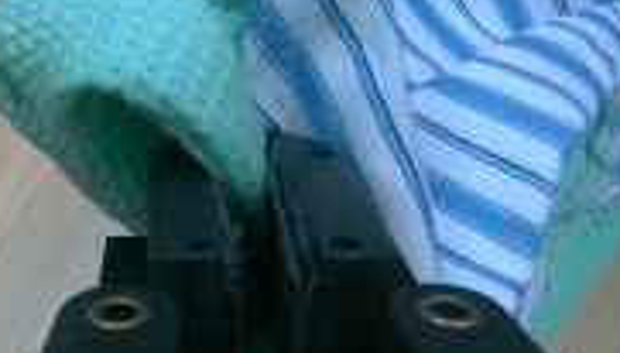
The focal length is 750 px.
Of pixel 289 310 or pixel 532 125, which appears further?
pixel 532 125

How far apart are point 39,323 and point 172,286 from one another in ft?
0.568

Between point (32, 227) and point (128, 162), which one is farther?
point (32, 227)

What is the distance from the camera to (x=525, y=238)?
11.1cm

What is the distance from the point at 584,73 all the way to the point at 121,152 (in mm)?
73

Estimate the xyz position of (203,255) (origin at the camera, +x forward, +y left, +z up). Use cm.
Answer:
(8.0, 1.2, -0.9)

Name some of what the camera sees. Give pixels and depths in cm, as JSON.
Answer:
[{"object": "striped cloth", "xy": [474, 18], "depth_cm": 13.3}]

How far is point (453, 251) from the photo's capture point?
0.110m

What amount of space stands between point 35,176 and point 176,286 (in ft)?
0.665

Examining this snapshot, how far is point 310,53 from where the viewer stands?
4.27 inches

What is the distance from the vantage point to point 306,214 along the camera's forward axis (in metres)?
0.087

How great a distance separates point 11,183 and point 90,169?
0.587 ft

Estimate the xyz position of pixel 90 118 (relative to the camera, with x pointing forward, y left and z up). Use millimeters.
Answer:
(95, 29, 8)

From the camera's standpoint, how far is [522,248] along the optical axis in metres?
0.111

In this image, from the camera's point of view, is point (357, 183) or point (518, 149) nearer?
point (357, 183)

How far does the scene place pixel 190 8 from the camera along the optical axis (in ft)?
0.315

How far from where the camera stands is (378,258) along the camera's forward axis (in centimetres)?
8.0

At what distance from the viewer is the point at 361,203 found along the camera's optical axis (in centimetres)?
9.1
